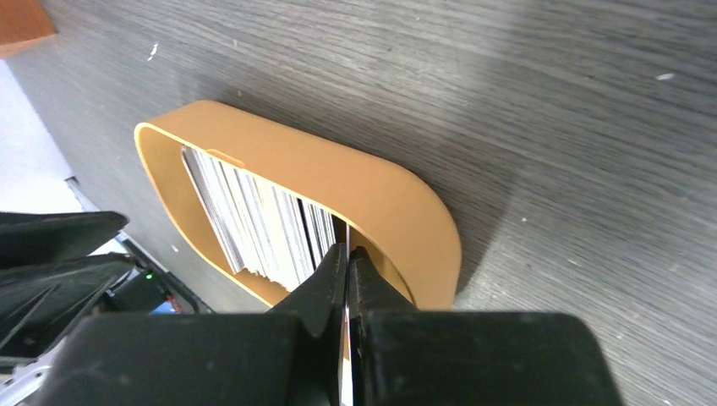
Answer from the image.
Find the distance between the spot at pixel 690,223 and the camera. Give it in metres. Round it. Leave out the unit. 0.10
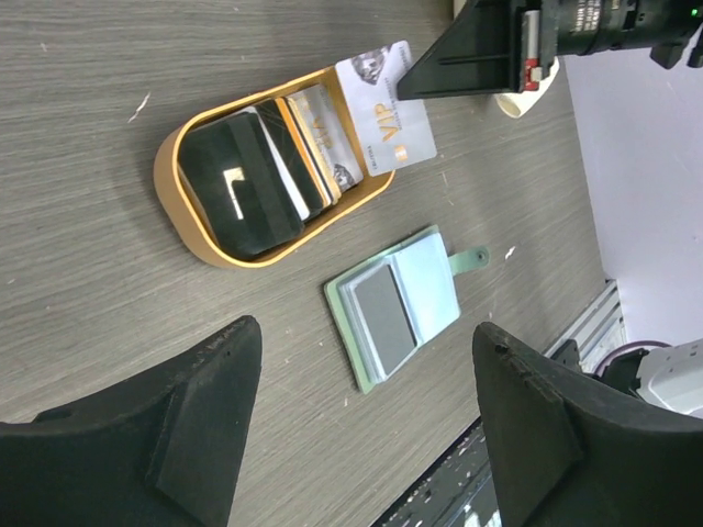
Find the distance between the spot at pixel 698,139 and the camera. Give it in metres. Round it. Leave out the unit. 0.66
